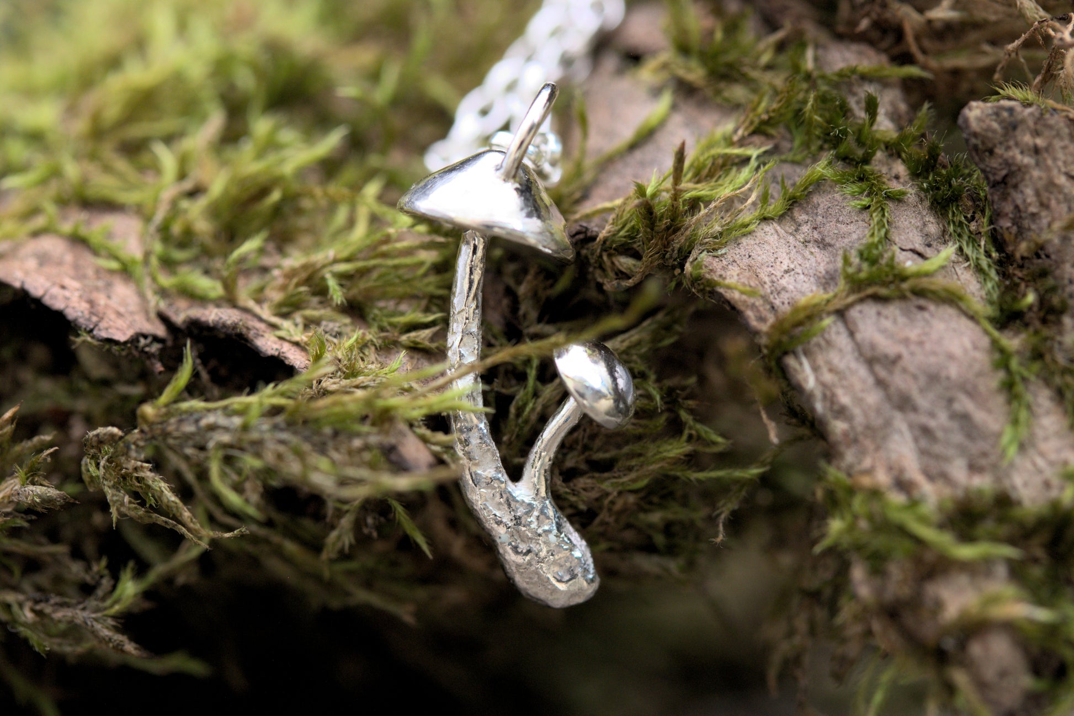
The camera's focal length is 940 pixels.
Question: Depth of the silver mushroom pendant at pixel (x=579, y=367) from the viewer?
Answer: 5.0 centimetres

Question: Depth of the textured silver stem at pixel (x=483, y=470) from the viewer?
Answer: 5.3 centimetres

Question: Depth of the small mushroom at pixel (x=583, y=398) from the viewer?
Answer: 5.0 centimetres

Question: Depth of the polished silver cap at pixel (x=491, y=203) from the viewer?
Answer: 4.9 centimetres

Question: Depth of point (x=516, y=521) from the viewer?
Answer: 5.3 centimetres

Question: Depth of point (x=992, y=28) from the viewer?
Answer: 6.0 centimetres

